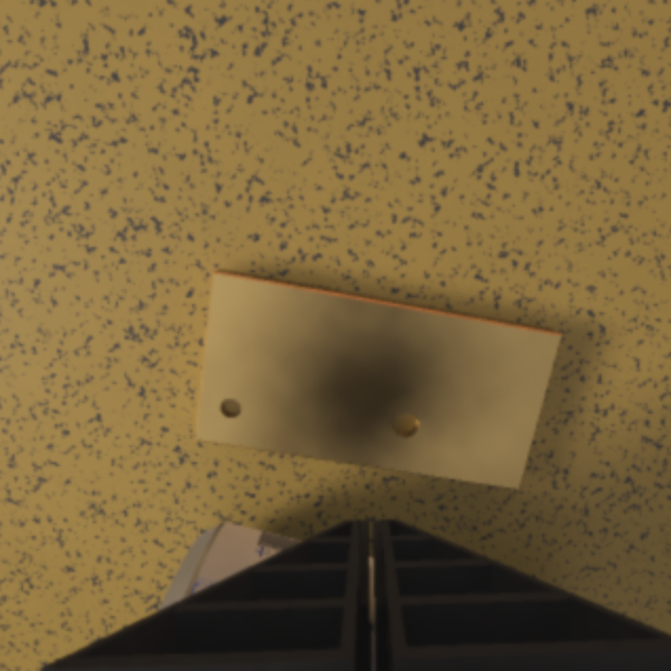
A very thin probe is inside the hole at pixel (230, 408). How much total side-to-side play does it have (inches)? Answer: 0.2 inches.
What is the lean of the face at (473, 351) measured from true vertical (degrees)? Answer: 90 degrees.
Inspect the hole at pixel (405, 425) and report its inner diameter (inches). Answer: 0.3 inches.
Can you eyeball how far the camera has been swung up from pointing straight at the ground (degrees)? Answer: 12 degrees.
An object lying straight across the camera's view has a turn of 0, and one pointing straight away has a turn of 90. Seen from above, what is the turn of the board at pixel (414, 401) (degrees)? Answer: 9 degrees.
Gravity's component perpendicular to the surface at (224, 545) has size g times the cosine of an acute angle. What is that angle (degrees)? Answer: 83 degrees.
